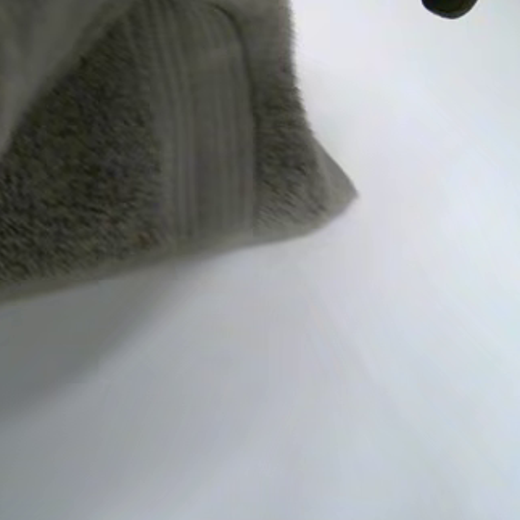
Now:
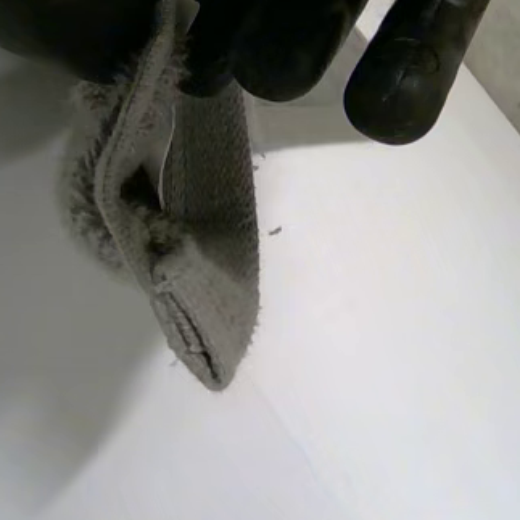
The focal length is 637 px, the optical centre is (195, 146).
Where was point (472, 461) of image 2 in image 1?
out of view
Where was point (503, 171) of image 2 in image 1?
out of view
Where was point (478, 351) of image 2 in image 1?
out of view
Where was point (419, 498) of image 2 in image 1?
out of view
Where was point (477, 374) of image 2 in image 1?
out of view
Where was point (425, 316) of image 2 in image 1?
out of view
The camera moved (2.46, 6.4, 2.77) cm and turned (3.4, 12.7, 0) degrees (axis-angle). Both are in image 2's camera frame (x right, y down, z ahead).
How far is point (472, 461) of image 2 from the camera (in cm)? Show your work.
In image 1: out of view, so can't triangulate
Depth by eye ≈ 24.4 cm
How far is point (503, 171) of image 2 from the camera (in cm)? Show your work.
In image 1: out of view, so can't triangulate
Depth by eye ≈ 51.8 cm
